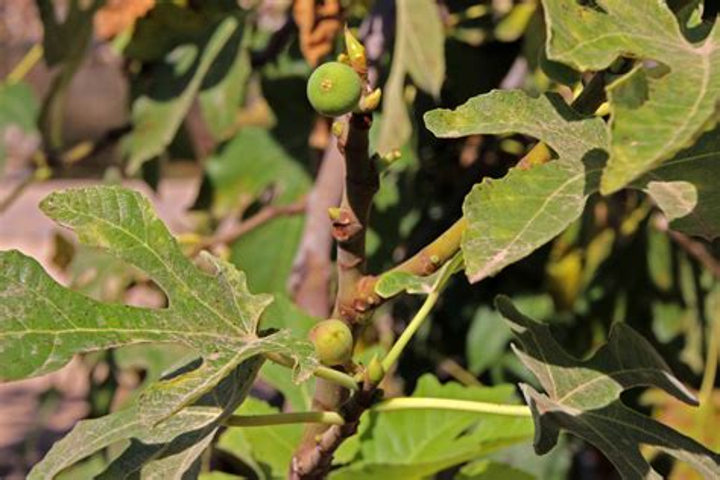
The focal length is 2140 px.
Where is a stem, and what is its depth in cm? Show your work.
Position in the image: (450, 406)
Endpoints: (375, 404), (530, 412)
Size in pixels = sqrt((530 - 375)^2 + (412 - 404)^2) = 155 px
Real size: about 6.6 cm
Depth = focal length * real size / size in pixels = 2140 * 6.6 / 155 = 91.1 cm
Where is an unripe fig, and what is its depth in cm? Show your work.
Position in the image: (334, 88)
Endpoints: (310, 102), (357, 75)
Size in pixels = sqrt((357 - 310)^2 + (102 - 75)^2) = 54 px
Real size: about 2.1 cm
Depth = focal length * real size / size in pixels = 2140 * 2.1 / 54 = 83.2 cm
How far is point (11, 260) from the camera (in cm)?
83.8
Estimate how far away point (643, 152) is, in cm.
72.9
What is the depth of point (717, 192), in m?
0.84
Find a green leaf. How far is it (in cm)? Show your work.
Position in the image: (532, 189)
Endpoints: (494, 274), (547, 94)
Size in pixels = sqrt((547 - 494)^2 + (274 - 94)^2) = 188 px
Real size: about 7.1 cm
Depth = focal length * real size / size in pixels = 2140 * 7.1 / 188 = 80.8 cm
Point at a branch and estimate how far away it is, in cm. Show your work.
Position in the image: (459, 227)
Endpoints: (371, 306), (605, 81)
Size in pixels = sqrt((605 - 371)^2 + (306 - 81)^2) = 325 px
Real size: about 13.3 cm
Depth = focal length * real size / size in pixels = 2140 * 13.3 / 325 = 87.6 cm
